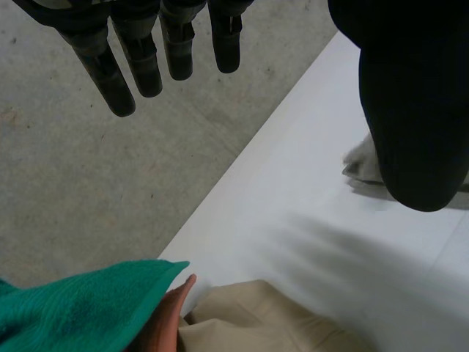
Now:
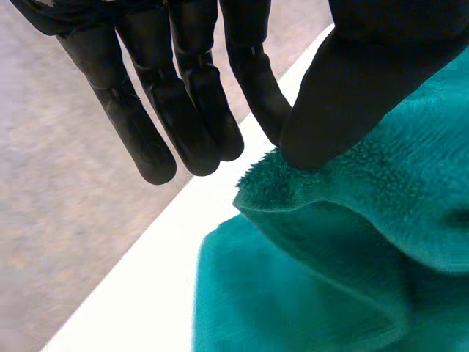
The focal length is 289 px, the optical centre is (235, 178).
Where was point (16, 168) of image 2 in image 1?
[97, 140]
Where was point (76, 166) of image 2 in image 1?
[145, 136]
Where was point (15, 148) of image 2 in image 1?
[95, 123]
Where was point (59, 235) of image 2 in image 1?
[134, 199]
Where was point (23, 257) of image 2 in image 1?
[107, 217]
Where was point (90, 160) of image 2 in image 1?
[156, 131]
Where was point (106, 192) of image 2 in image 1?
[171, 160]
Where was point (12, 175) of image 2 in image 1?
[94, 146]
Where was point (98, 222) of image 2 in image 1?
[166, 187]
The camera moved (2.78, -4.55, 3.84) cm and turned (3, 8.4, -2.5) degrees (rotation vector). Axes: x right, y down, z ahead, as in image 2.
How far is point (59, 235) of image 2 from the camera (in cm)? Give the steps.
Same point in image 1: (134, 199)
Lens distortion: small
With the camera's turn undone = (134, 199) rotated by (-3, -8.4, 2.5) degrees = (82, 210)
Parallax in y = 210 - 235 = -25 px
Pixels from centre = 210 - 178 = 32 px
Depth = (focal length × move down - pixels from centre × move ahead) / parallax = (289 × (-4.55) - 32 × 3.84) / (-25) = (-1314.95 - 122.88) / (-25) = -1437.83 / (-25) = 57.5 cm
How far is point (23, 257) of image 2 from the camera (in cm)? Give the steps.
Same point in image 1: (107, 217)
Lens distortion: small
With the camera's turn undone = (107, 217) rotated by (-3, -8.4, 2.5) degrees = (49, 229)
Parallax in y = 229 - 257 = -28 px
Pixels from centre = 229 - 178 = 51 px
Depth = (focal length × move down - pixels from centre × move ahead) / parallax = (289 × (-4.55) - 51 × 3.84) / (-28) = (-1314.95 - 195.84) / (-28) = -1510.79 / (-28) = 54.0 cm
